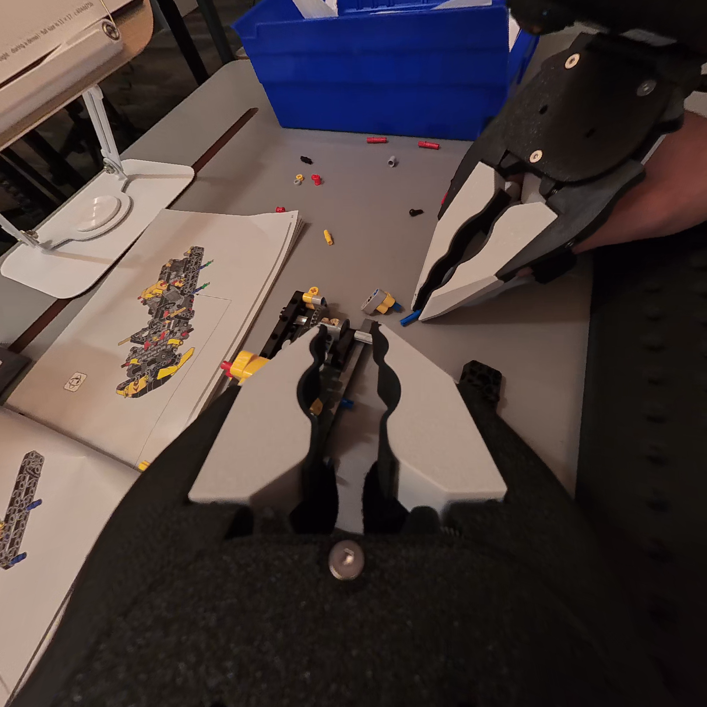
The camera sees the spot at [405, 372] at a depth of 10.0 centimeters.
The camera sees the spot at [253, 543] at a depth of 5.2 centimeters.
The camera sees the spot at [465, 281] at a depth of 18.9 centimeters.
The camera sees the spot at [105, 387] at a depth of 24.7 centimeters.
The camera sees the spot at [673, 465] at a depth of 14.3 centimeters.
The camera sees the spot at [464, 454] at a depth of 7.2 centimeters.
